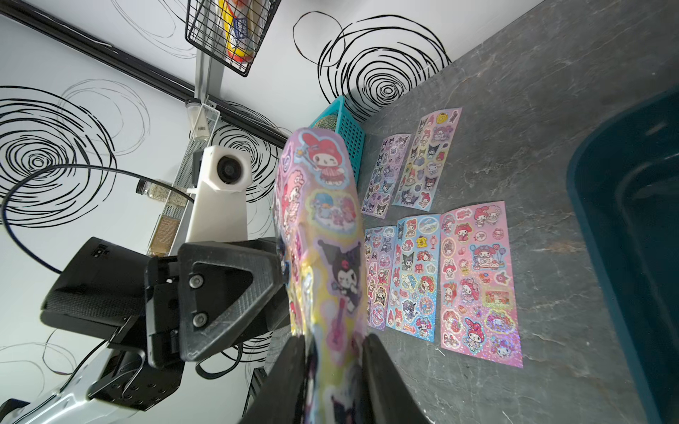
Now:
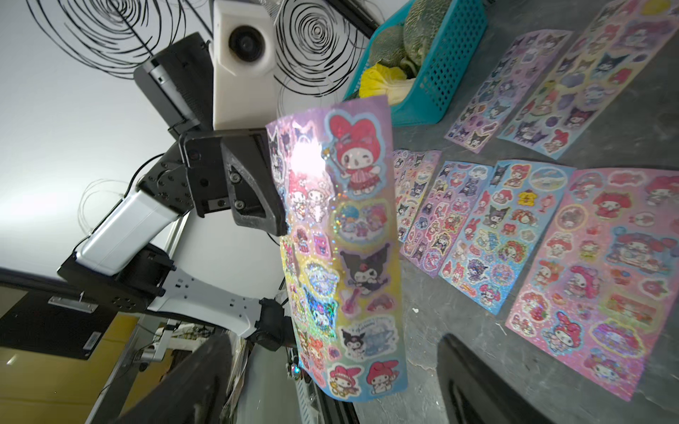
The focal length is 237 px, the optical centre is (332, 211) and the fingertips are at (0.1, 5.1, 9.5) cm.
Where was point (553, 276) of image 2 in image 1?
[453, 293]
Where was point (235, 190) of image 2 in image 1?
[196, 298]
